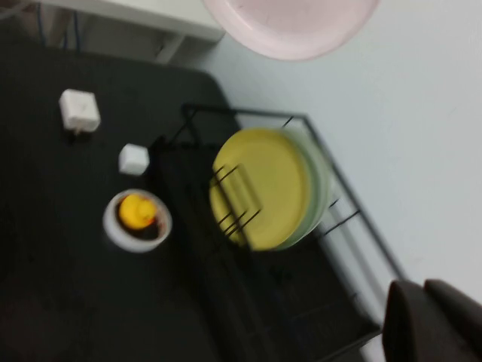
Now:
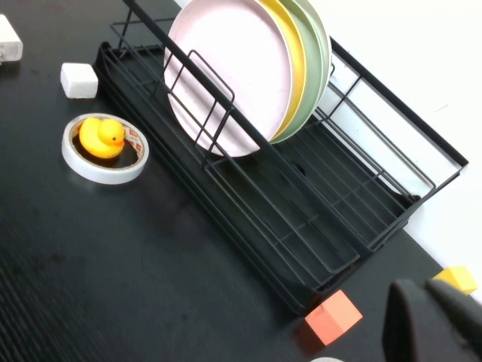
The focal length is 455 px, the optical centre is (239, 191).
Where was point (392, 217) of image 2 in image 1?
[349, 339]
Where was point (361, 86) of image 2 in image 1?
[355, 220]
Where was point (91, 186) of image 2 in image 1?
[117, 250]
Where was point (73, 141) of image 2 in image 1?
[115, 209]
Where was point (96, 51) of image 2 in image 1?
[153, 139]
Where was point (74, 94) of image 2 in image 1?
[126, 170]
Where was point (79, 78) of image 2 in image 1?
[135, 158]
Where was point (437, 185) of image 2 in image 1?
hidden
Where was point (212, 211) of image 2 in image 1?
[202, 294]
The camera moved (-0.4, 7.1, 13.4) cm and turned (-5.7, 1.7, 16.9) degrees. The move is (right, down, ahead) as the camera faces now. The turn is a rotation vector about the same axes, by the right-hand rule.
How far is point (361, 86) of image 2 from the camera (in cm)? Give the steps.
In image 1: (355, 220)
Lens distortion: small
With the camera's turn undone = (355, 220) rotated by (5.7, -1.7, -16.9) degrees = (338, 142)
Parallax in y = 142 − 86 = 56 px
Pixels from centre = 142 − 191 = -49 px
Depth = (focal length × move down − pixels from centre × move ahead) ÷ parallax = (455 × 7.1 − (-49) × 13.4) ÷ 56 = (3230.5 − (-656.6)) ÷ 56 = 3887.1 ÷ 56 = 69.4 cm
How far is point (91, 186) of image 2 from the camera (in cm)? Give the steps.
In image 1: (117, 250)
Lens distortion: small
With the camera's turn undone = (117, 250) rotated by (5.7, -1.7, -16.9) degrees = (120, 240)
Parallax in y = 240 − 186 = 54 px
Pixels from centre = 240 − 191 = 49 px
Depth = (focal length × move down − pixels from centre × move ahead) ÷ parallax = (455 × 7.1 − 49 × 13.4) ÷ 54 = (3230.5 − 656.6) ÷ 54 = 2573.9 ÷ 54 = 47.7 cm
